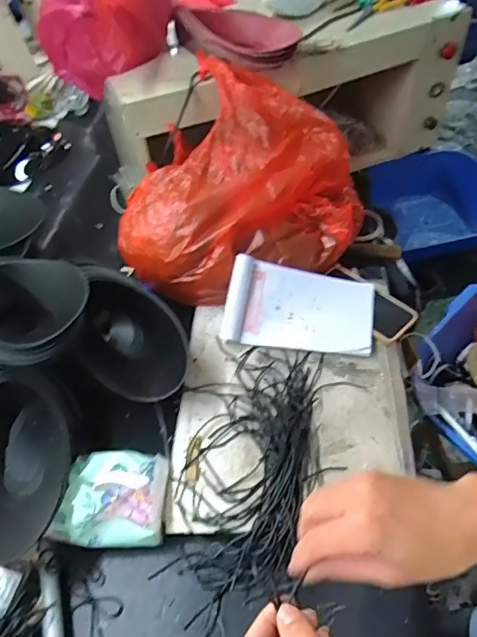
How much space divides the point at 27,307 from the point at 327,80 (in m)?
0.68

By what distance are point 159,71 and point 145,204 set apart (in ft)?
1.02

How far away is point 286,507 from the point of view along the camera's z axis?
558mm

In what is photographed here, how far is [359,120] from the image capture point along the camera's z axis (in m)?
1.03

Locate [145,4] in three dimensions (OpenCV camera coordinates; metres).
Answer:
(-0.161, -0.543, 0.825)

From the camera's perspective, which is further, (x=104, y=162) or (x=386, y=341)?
(x=104, y=162)

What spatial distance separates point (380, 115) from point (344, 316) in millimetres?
534

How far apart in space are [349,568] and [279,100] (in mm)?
677

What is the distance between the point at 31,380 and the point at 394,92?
0.86 meters

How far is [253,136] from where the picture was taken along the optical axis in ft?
2.47

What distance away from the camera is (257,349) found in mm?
727

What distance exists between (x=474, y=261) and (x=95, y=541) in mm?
1467

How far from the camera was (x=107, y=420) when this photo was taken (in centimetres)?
69.6

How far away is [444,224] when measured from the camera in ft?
6.27

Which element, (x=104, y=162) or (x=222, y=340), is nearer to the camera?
(x=222, y=340)

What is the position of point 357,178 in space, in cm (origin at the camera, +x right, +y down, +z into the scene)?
(26.1, -30.6, 104.2)

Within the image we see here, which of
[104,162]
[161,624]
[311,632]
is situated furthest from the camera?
[104,162]

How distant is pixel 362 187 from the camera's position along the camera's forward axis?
1.05 m

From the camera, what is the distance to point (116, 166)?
109.9cm

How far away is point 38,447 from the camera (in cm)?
63.2

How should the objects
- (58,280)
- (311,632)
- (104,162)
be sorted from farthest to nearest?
(104,162) > (58,280) > (311,632)

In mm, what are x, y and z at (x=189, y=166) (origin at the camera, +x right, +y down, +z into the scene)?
(-76, -232, 727)
